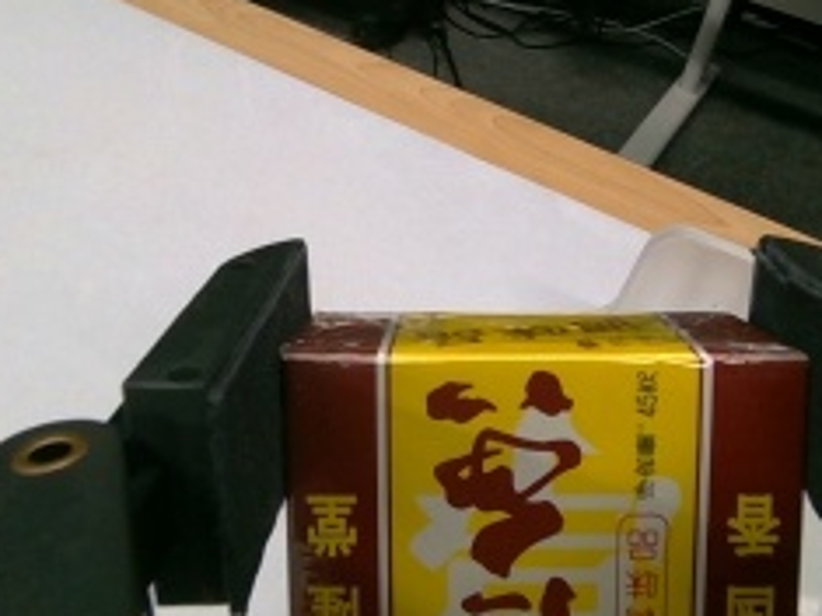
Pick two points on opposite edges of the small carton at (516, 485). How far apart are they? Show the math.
Actual span ~ 5.2 cm
Opposite edges: (293, 488), (800, 483)
Apparent span = sqrt((800 - 293)**2 + (488 - 483)**2) = 507 px
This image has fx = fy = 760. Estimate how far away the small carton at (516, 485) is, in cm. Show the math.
Depth = focal length * actual span / apparent span = 760 * 5.2 / 507 = 7.8 cm
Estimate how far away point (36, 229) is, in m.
0.306
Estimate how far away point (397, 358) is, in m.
0.075
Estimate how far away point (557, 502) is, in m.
0.076
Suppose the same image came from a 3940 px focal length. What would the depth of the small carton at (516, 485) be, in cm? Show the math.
Depth = focal length * actual span / apparent span = 3940 * 5.2 / 507 = 40.4 cm
